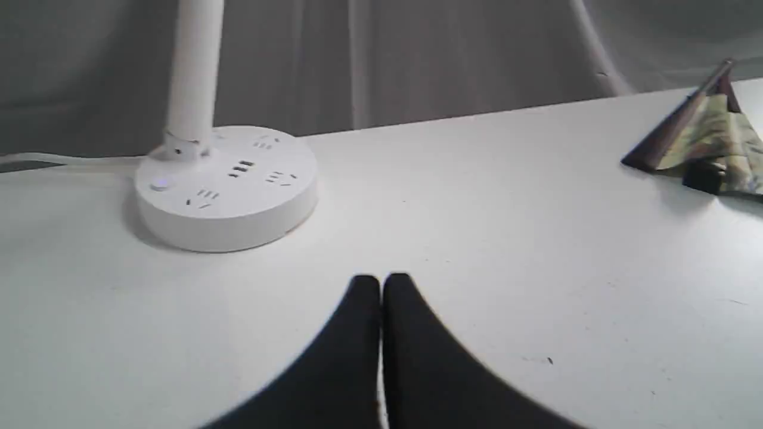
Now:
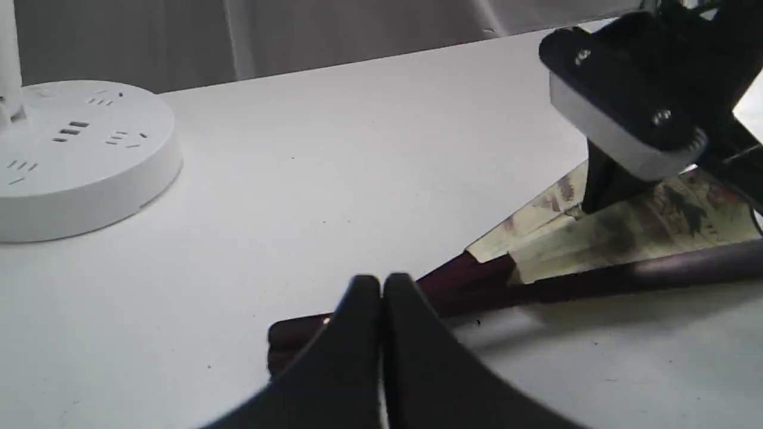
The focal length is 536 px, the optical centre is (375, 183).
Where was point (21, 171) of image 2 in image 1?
[207, 198]
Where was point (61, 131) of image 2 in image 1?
[234, 168]
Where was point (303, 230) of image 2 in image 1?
[410, 268]
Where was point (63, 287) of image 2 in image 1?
[231, 290]
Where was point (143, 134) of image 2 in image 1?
[293, 175]
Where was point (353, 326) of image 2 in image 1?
on the gripper
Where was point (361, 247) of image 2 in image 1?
[457, 288]
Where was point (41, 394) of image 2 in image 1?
[217, 367]
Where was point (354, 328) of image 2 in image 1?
on the gripper
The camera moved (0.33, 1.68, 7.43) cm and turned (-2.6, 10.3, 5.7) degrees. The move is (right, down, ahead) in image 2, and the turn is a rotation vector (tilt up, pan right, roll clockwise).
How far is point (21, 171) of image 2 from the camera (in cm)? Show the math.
Match in image 1: (207, 198)
Lens distortion: small
With the camera's turn undone = (207, 198) rotated by (2.6, -10.3, -5.7) degrees = (95, 197)
Shift in x = 95 − 21 = 74 px
Pixels from centre = 95 − 375 = -280 px
Depth = (focal length × move right − pixels from centre × move ahead) / shift = (536 × 0.33 − (-280) × 7.43) / 74 = (176.88 − (-2080.4)) / 74 = 2257.28 / 74 = 30.5 cm
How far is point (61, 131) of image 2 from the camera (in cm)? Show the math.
Match in image 1: (234, 168)
Lens distortion: small
With the camera's turn undone = (234, 168) rotated by (2.6, -10.3, -5.7) degrees = (122, 162)
Shift in x = 122 − 61 = 61 px
Pixels from centre = 122 − 375 = -253 px
Depth = (focal length × move right − pixels from centre × move ahead) / shift = (536 × 0.33 − (-253) × 7.43) / 61 = (176.88 − (-1879.79)) / 61 = 2056.67 / 61 = 33.7 cm
